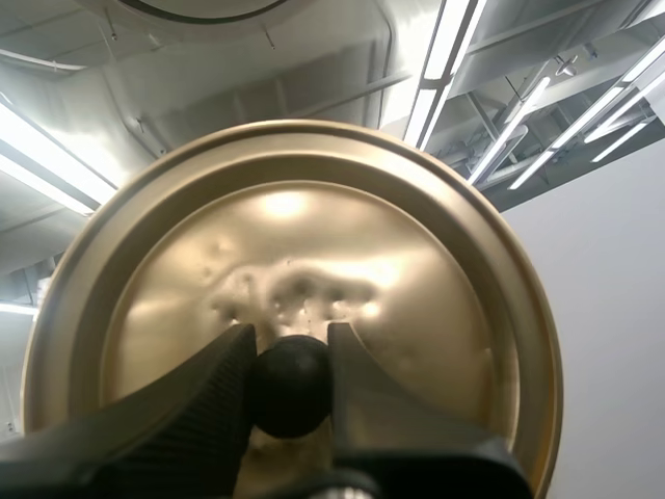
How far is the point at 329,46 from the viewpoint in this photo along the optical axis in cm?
192.8

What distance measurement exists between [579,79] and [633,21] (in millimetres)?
829

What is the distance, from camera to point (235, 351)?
10.6 centimetres

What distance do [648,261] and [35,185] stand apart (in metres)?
2.057

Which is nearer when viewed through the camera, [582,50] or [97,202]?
[97,202]

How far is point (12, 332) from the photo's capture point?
10.694 ft

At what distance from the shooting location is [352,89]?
2296 mm

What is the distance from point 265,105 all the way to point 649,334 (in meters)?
1.991

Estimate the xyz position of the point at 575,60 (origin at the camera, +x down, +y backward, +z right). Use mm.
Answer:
(-1474, -3141, 1848)

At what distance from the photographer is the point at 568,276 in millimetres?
547

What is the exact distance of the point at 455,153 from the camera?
497.4 cm

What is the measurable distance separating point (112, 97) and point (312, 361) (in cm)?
212.3

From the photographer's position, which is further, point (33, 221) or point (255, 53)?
point (33, 221)

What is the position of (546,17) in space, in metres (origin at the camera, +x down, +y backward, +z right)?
(-1.391, -2.404, 1.240)

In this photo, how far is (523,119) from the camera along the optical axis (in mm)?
3905

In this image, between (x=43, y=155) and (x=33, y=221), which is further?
(x=33, y=221)

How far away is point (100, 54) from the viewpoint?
2.121 meters
